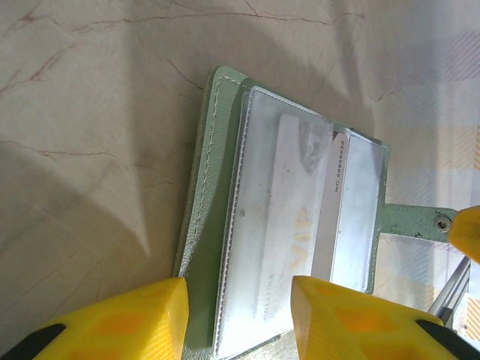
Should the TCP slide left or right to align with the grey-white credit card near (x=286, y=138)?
right

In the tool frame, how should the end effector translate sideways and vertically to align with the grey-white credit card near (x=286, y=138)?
0.7 in right, then 1.5 in up

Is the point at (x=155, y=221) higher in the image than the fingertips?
yes

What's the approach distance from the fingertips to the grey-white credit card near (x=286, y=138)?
1.6 in

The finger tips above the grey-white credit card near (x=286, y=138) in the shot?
no

